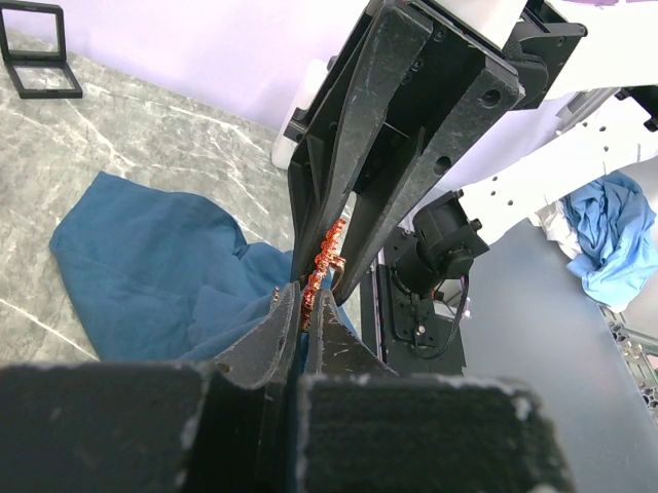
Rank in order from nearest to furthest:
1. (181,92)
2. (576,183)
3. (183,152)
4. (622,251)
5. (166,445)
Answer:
(166,445) → (576,183) → (183,152) → (181,92) → (622,251)

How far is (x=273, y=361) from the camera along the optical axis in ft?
0.267

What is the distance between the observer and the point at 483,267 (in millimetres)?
685

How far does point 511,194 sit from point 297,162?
0.317m

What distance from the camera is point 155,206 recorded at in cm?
46.7

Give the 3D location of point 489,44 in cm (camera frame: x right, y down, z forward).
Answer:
(6.8, -8.6, 16.8)

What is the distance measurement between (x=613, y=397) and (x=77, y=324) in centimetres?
74.6

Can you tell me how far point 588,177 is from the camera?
412 mm

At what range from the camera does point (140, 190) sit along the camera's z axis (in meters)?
0.476

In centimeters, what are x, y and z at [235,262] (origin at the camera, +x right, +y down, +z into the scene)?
(-9.9, 1.4, 43.5)

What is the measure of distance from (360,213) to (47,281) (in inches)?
12.93

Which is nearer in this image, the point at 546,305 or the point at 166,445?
the point at 166,445

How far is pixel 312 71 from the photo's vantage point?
1.687 ft

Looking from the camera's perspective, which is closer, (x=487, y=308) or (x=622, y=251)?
(x=487, y=308)

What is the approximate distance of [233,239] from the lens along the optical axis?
465mm

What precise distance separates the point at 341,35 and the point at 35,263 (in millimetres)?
497

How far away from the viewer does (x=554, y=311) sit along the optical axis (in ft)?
2.291

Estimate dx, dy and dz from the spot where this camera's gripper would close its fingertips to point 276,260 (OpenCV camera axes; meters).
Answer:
(-0.054, -0.005, 0.317)

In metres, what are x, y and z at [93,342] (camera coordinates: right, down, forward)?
(-0.209, 0.083, 0.355)

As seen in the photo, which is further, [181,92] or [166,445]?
[181,92]

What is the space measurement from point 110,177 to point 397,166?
40.2 centimetres

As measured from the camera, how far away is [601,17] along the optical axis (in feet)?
0.880

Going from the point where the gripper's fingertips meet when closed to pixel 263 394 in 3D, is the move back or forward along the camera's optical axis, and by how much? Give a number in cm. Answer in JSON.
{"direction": "back", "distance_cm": 9.9}

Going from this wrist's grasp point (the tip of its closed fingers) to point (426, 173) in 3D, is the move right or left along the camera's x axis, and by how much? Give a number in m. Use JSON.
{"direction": "right", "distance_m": 0.050}

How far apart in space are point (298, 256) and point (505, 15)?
135 millimetres

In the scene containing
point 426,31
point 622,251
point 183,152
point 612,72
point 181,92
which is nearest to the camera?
point 426,31

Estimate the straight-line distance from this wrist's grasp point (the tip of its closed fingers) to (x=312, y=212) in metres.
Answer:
0.051
